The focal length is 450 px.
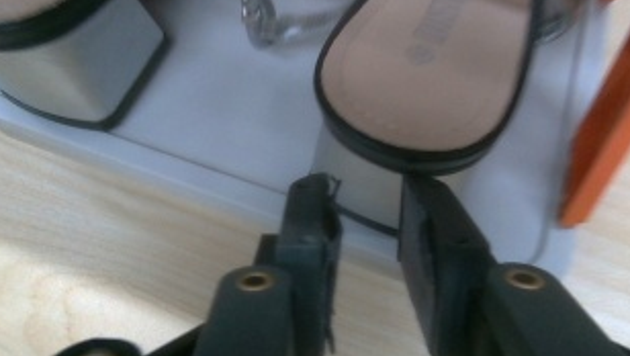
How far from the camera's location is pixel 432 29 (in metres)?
0.116

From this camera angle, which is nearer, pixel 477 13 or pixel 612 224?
pixel 477 13

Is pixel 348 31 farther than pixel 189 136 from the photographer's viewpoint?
No

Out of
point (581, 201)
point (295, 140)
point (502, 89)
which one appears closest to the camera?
point (502, 89)

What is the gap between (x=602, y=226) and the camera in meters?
0.155

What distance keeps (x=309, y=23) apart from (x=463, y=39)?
90mm

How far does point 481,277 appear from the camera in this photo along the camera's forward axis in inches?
2.86

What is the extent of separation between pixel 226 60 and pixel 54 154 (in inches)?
3.09

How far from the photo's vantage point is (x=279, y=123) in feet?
0.548

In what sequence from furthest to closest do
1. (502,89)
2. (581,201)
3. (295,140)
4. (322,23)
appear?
(322,23) → (295,140) → (581,201) → (502,89)

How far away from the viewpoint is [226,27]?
19.0 cm

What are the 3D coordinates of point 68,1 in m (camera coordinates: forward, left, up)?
(0.132, 0.072, 0.052)

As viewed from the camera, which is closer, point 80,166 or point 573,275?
point 573,275

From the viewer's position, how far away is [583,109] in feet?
0.537

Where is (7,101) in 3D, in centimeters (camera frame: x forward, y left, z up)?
(17.7, 12.1, 3.0)

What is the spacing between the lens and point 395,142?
10.2 cm

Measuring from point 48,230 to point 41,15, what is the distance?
79mm

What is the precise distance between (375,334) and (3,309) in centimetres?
12.8

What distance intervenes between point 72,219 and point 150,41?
74mm

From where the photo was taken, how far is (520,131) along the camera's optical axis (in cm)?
16.0

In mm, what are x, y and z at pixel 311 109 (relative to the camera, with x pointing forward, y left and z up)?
(169, 1, 26)

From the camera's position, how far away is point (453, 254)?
0.238 feet

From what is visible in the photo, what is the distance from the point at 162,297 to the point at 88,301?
2.6 centimetres
